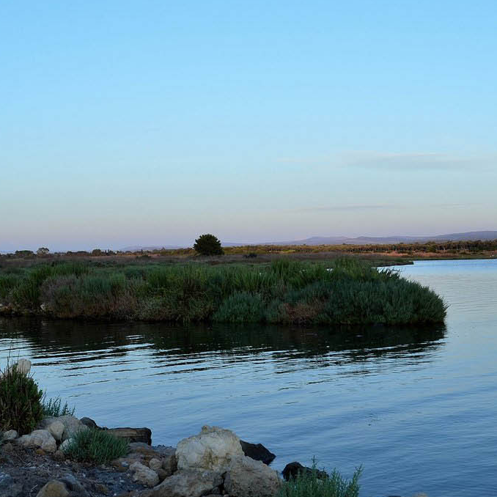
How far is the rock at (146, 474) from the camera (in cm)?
796.9
